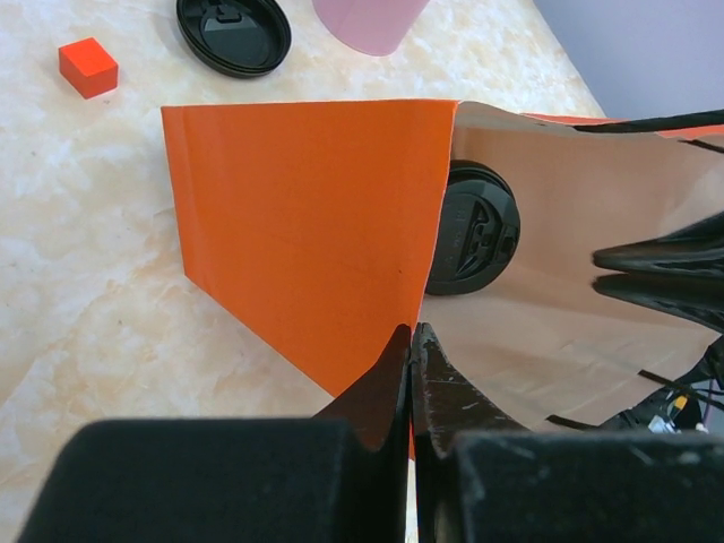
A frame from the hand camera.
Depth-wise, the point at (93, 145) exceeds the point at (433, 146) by 239 mm.
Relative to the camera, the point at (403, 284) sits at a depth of 138 mm.
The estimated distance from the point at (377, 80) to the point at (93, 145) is 276 mm.
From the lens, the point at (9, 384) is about 288 mm away.
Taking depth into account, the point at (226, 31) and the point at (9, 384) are 311 mm apart.
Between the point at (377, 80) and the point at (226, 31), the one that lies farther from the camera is the point at (377, 80).
